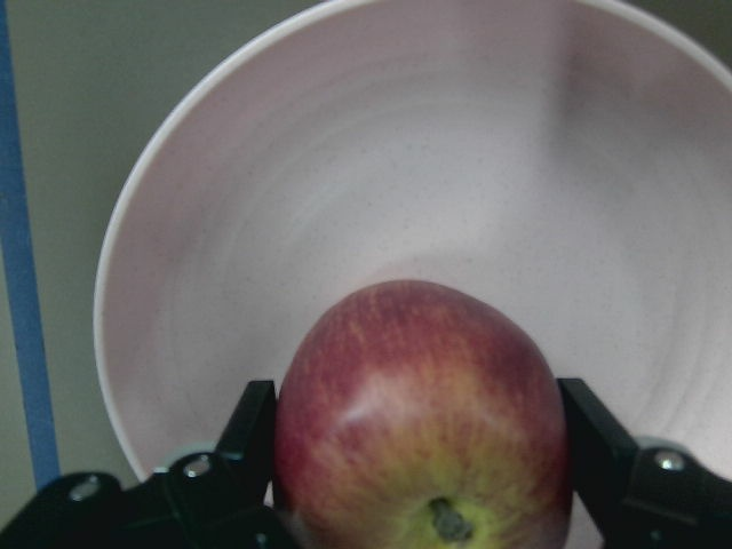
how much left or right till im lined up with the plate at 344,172 left: 20mm
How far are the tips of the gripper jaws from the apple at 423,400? 56mm
